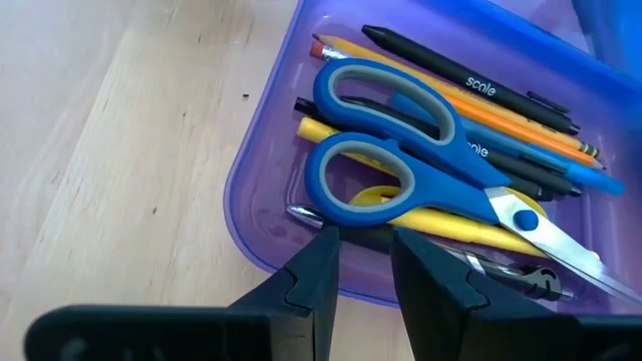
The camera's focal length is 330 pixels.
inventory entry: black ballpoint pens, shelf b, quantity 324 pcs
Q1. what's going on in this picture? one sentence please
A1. a robot gripper is positioned over a plastic tray of stationery sitting on a light wooden surface.

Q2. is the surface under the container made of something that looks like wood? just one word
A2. yes

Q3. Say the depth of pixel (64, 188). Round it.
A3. From where the picture was taken, pixel (64, 188) is about 5 in away.

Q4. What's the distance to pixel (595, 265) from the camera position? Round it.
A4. In this image, the depth of pixel (595, 265) is roughly 6 in.

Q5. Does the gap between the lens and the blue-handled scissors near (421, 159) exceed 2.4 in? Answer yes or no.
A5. yes

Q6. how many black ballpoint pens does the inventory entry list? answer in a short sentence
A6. the entry lists 324 pcs of black ballpoint pens.

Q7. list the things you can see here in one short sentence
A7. there's a purple tray holding blue-handled scissors, pens and pencils, with dark gripper fingers in front.

